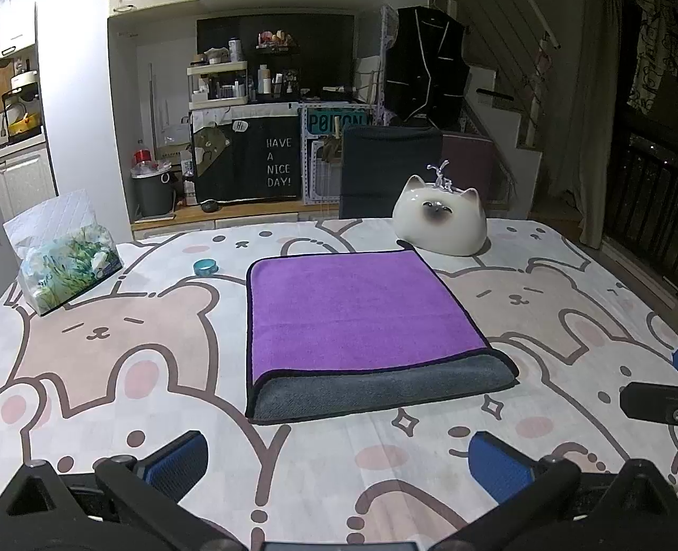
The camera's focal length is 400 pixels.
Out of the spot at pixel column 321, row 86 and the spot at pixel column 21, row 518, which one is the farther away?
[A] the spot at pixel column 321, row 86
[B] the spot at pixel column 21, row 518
A
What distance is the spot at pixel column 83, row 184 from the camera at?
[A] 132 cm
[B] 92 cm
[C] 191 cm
C
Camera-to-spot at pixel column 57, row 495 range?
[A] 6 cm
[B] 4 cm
A
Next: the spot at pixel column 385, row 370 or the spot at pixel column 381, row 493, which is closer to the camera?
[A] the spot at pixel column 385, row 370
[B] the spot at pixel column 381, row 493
B
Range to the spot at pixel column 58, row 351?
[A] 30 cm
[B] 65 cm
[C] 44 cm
C
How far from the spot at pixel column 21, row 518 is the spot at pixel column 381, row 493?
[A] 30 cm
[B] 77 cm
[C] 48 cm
A
